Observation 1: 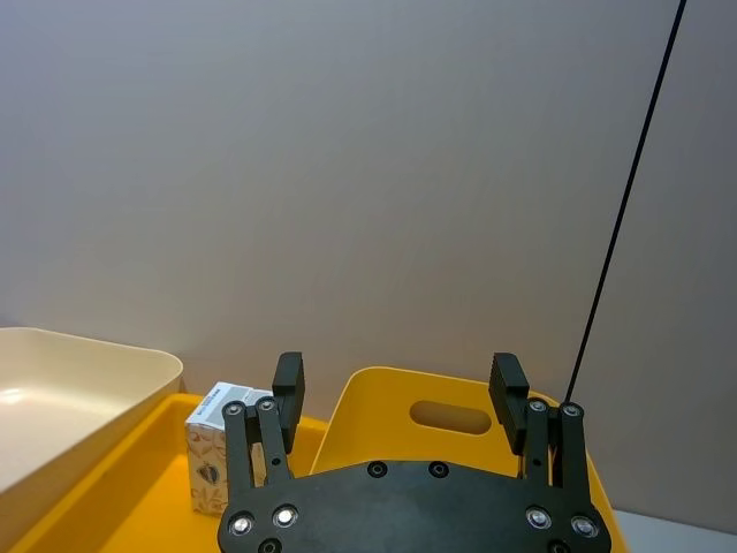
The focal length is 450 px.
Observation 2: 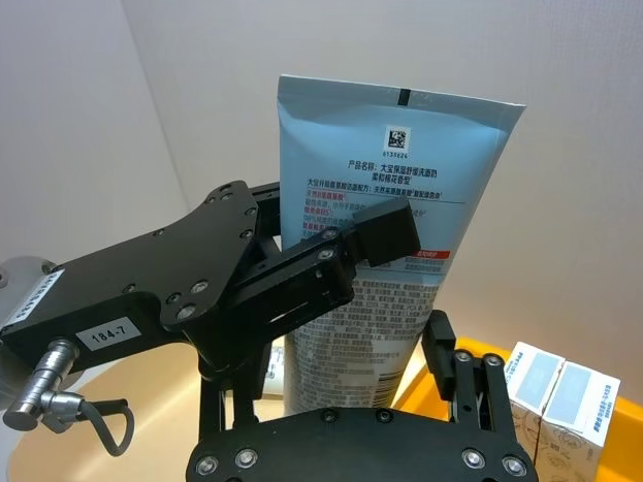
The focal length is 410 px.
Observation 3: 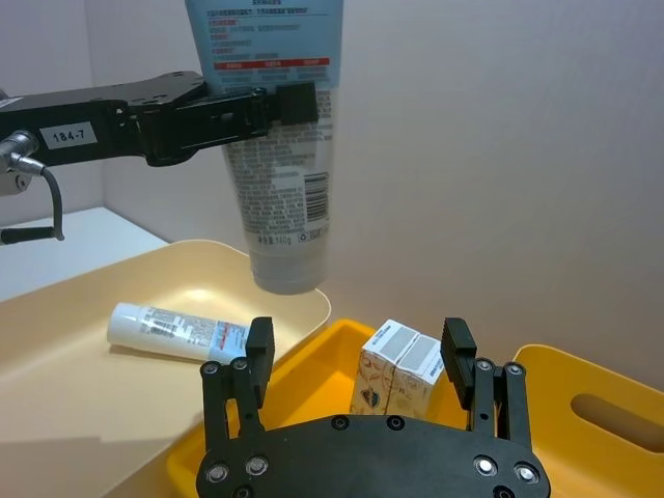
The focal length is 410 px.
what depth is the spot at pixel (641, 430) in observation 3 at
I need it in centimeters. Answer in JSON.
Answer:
{"estimate_cm": 36.9}
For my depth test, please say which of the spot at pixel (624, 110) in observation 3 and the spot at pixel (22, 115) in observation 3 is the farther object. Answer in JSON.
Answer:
{"estimate": "spot at pixel (624, 110) in observation 3"}
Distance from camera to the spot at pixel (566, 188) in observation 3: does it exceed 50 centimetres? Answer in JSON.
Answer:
{"estimate": false}
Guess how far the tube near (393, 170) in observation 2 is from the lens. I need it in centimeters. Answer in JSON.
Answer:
{"estimate_cm": 13.2}
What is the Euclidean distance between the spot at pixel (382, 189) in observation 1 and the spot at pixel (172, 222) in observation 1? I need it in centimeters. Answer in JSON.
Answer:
{"estimate_cm": 21.4}
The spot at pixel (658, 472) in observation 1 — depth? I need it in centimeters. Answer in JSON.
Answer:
{"estimate_cm": 44.2}
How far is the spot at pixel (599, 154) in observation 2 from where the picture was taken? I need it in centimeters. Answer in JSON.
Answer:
{"estimate_cm": 28.8}
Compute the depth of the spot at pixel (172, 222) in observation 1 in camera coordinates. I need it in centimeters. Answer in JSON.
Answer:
{"estimate_cm": 44.7}
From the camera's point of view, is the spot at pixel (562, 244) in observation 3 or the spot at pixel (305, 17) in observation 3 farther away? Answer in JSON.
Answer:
{"estimate": "spot at pixel (562, 244) in observation 3"}
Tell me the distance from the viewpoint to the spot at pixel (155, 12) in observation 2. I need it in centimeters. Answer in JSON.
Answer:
{"estimate_cm": 58.4}
